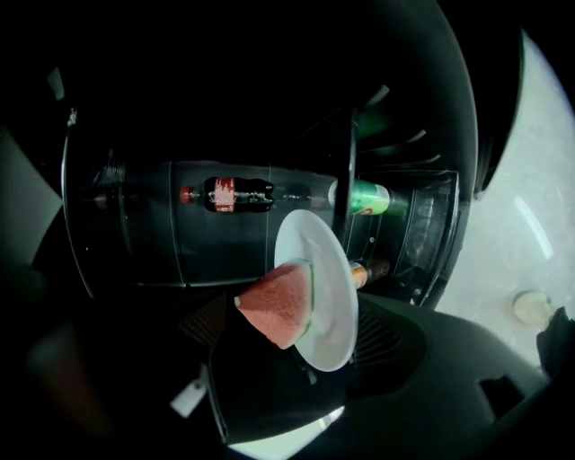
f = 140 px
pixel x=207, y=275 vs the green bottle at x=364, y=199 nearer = green bottle at x=364, y=199
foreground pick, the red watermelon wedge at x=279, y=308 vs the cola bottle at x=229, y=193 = red watermelon wedge
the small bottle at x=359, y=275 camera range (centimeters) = 27.0
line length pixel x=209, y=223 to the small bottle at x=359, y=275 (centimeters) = 34.0
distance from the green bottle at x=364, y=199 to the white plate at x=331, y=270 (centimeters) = 16.8
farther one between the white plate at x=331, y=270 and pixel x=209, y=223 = pixel x=209, y=223
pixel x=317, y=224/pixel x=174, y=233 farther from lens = pixel x=174, y=233
